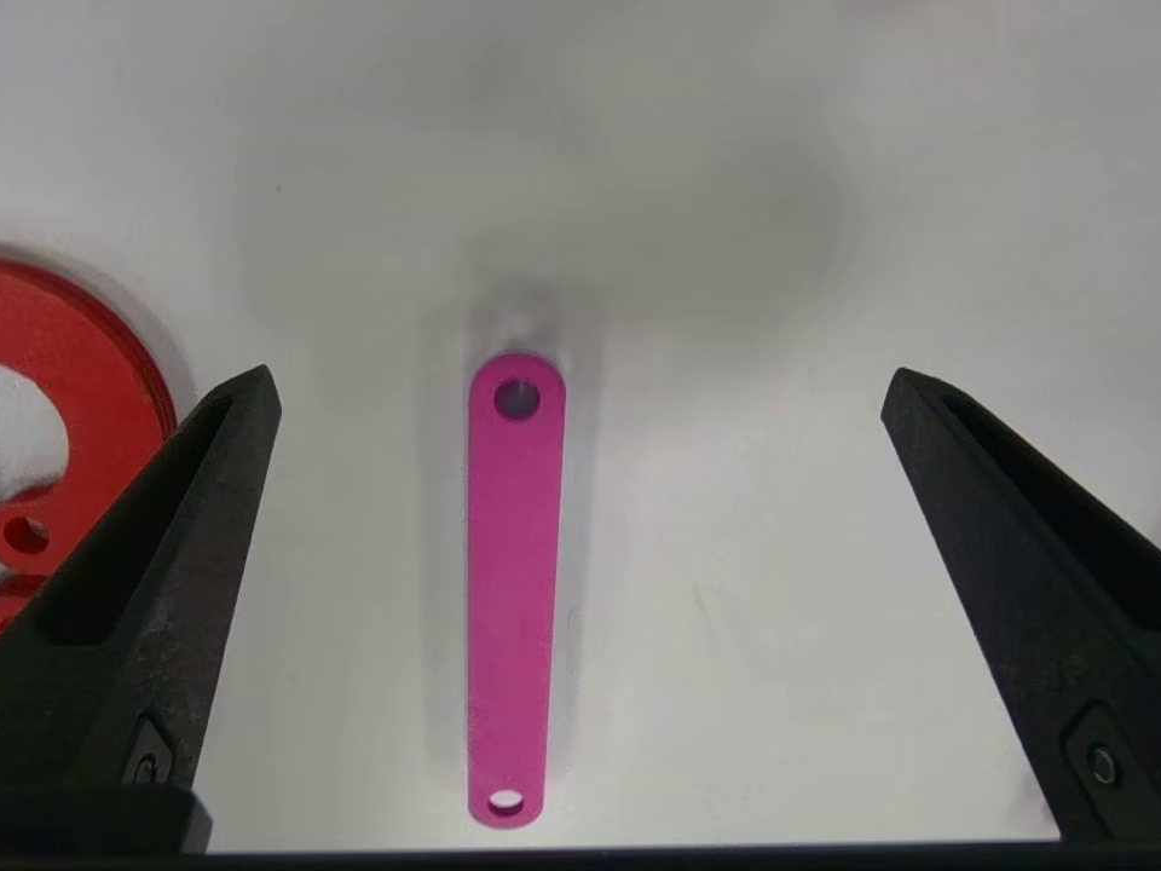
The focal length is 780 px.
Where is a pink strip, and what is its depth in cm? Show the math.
Position in the image: (518, 385)
Edge pixels: (468, 588), (553, 592)
Apparent span = √((553 - 468)² + (592 - 588)²) = 85 px
Actual span ≈ 1.9 cm
Depth = focal length × actual span / apparent span = 780 × 1.9 / 85 = 17.4 cm
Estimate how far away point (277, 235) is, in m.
0.159
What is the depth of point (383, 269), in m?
0.162
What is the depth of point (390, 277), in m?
0.163
